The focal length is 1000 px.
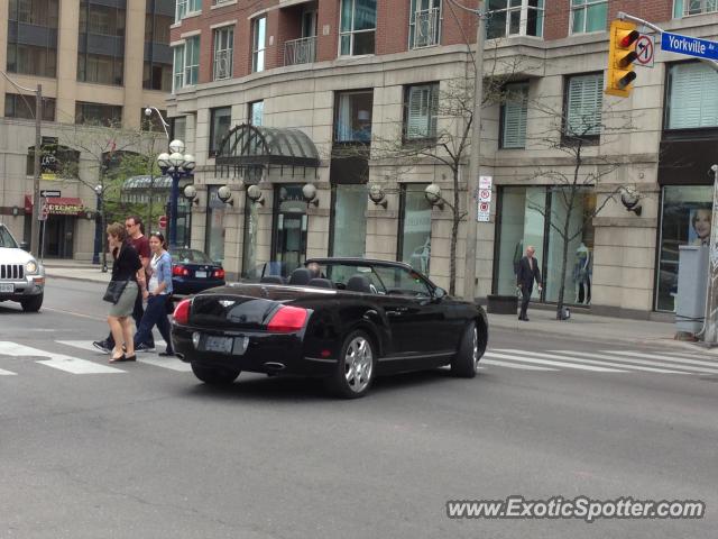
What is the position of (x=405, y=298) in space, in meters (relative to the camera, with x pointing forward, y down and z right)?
(11.41, 0.33, 0.53)

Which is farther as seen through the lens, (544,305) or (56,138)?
(56,138)

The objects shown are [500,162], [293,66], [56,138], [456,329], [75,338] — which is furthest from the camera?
[56,138]

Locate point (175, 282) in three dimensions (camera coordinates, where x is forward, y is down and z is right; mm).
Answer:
(25875, 333, -4729)

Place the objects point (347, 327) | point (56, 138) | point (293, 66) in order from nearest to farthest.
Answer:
point (347, 327)
point (293, 66)
point (56, 138)

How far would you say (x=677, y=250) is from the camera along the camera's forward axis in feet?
84.6

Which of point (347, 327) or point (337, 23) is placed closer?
point (347, 327)

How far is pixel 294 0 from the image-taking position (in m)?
36.7

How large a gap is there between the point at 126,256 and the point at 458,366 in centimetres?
443

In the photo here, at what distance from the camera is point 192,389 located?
1080 centimetres

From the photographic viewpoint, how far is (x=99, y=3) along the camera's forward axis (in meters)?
64.2

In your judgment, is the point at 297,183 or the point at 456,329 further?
the point at 297,183

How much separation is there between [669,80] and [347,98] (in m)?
12.3

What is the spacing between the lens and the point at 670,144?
84.2 feet

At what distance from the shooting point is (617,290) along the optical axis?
88.6 ft

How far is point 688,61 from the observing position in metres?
25.3

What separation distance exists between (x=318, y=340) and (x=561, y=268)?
66.1ft

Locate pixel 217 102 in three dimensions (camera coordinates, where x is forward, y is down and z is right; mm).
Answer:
(41875, -6951, -5921)

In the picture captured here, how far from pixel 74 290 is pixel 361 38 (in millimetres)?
12761

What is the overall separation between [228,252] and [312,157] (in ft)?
23.7

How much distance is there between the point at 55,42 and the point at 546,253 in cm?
4371

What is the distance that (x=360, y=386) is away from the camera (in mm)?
10547

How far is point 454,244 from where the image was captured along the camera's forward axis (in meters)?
27.7
